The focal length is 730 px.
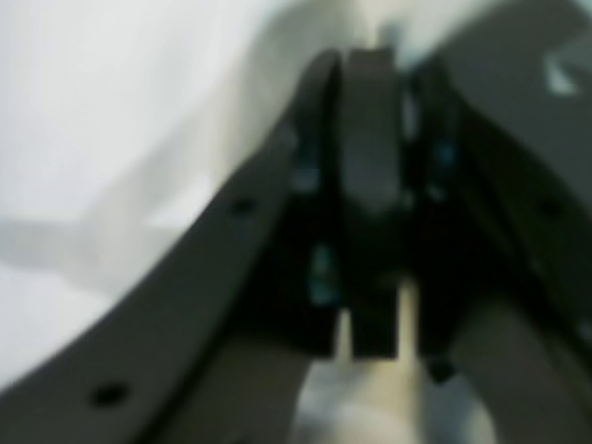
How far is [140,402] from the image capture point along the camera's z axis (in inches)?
2.47

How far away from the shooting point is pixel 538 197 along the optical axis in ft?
0.270

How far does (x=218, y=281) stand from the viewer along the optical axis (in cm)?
7.6

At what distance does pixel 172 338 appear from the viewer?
0.228 feet

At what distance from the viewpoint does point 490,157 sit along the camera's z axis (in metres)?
0.089

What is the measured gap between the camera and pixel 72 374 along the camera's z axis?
0.067m

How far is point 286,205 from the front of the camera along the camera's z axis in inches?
3.39

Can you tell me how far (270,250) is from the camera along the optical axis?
3.25 inches

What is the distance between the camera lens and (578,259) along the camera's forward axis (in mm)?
73
